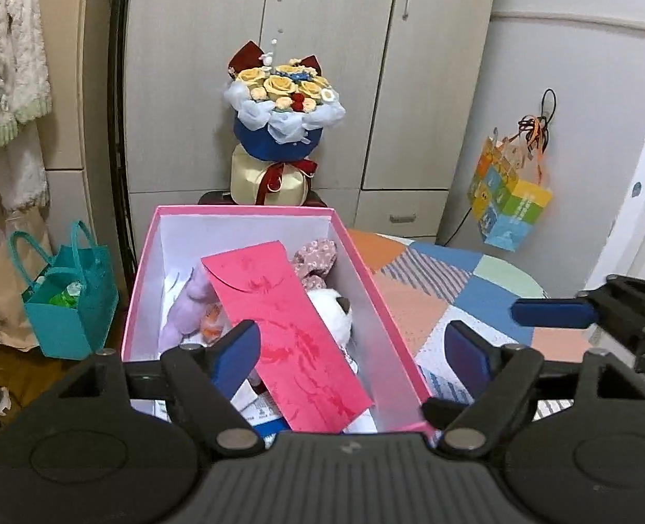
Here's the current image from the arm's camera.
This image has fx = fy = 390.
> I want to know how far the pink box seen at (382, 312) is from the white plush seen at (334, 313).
It comes to 5.5 cm.
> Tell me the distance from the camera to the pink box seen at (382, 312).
Roughly 31.7 cm from the viewpoint.
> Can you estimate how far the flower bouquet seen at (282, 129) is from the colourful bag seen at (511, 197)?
~54.4 cm
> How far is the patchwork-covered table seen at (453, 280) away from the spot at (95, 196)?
About 109.6 cm apart.
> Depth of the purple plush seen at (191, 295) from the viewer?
Close to 34.8 cm.
